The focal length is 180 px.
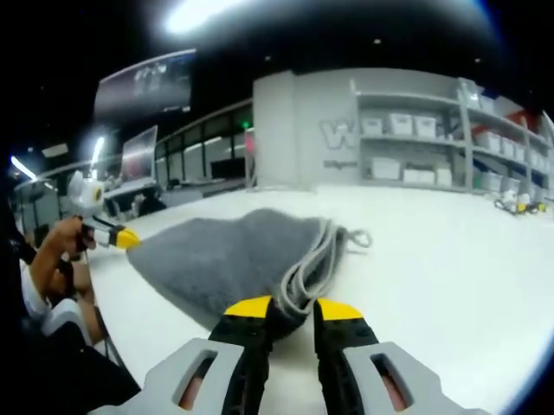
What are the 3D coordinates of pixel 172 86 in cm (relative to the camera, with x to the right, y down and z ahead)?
(-51.2, -57.4, 53.7)

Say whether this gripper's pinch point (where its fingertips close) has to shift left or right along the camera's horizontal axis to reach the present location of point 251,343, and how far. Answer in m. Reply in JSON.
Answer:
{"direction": "left", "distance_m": 0.026}

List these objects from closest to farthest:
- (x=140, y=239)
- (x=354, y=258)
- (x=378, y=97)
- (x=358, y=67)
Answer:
(x=354, y=258)
(x=140, y=239)
(x=378, y=97)
(x=358, y=67)

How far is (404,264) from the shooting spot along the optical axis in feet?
0.643

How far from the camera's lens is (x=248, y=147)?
9.148 ft

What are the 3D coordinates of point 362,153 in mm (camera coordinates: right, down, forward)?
(1084, -913, 2445)

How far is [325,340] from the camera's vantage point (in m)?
0.064

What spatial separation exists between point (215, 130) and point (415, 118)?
13.327 ft

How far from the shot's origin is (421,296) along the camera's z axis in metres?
0.134

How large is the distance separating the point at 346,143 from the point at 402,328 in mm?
2818

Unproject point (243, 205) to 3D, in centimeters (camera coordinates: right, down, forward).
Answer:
(-16.4, -3.7, 66.1)

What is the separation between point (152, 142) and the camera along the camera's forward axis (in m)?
0.573

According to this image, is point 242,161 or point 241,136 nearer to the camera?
point 242,161

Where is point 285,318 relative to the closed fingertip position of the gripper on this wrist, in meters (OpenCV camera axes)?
(-0.013, 0.004, -0.034)

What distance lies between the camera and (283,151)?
2733mm

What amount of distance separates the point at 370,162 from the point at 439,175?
1.021 metres

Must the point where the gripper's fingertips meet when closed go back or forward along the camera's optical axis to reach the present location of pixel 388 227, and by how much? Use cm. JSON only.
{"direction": "forward", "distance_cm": 20.9}

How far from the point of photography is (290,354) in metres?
0.100

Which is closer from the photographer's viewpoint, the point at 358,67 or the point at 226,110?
the point at 358,67

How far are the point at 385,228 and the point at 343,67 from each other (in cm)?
307.5

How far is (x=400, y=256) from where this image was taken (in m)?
0.219

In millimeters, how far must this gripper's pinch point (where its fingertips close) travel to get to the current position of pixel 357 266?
112

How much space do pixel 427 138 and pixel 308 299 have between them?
2.331 meters

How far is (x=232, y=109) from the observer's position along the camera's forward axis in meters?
3.480

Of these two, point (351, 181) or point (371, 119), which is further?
point (351, 181)

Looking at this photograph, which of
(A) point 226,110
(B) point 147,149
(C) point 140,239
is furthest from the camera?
(A) point 226,110

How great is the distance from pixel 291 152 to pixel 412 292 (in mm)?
2760
